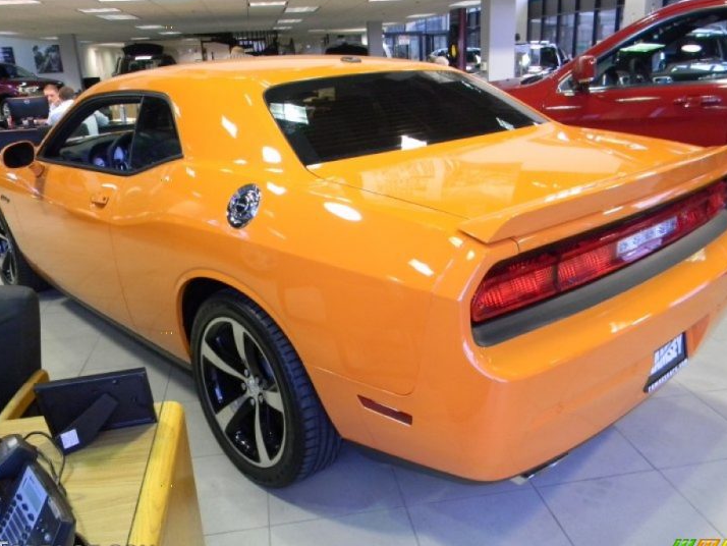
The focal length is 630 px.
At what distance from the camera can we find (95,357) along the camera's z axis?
3.17 meters

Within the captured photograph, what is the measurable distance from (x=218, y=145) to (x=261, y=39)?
32.8 m

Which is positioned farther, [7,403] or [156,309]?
[156,309]

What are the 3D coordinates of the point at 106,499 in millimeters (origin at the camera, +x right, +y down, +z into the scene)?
(-424, 374, 1038)

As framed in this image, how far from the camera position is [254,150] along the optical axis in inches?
78.3

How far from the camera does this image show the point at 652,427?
7.74 ft

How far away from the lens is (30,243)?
3.37m

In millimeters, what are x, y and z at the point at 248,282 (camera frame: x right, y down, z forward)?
(-334, 28, 1844)

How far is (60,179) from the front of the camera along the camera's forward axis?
2.84m

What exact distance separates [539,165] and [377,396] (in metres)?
0.84

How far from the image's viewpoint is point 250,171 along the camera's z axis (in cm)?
193

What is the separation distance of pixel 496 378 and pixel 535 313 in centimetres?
24

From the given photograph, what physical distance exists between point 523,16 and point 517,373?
21.5m

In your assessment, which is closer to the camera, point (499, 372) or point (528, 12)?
point (499, 372)

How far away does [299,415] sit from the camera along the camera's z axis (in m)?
1.84

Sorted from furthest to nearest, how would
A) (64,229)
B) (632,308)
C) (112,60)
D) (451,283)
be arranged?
(112,60), (64,229), (632,308), (451,283)

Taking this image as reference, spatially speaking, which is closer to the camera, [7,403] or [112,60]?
[7,403]

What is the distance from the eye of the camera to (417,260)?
142cm

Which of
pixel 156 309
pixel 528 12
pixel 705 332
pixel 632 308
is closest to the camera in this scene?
pixel 632 308

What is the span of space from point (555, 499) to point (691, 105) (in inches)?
111

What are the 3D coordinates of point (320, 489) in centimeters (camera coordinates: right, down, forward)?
(-14, 72, 210)

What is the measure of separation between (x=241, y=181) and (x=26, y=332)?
2.37 feet

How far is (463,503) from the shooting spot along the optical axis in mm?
2013
